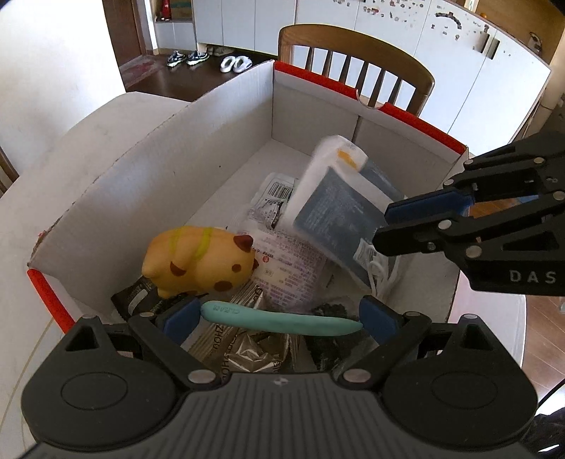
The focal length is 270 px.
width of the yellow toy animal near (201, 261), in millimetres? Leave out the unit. 45
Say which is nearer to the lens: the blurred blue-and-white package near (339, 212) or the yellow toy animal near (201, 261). yellow toy animal
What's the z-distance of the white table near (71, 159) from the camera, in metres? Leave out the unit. 0.295
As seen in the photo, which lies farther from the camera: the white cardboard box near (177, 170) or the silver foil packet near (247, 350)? white cardboard box
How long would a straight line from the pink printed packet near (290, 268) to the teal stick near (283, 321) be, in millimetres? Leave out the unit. 50
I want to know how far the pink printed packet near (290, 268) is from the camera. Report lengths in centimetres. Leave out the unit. 18.9
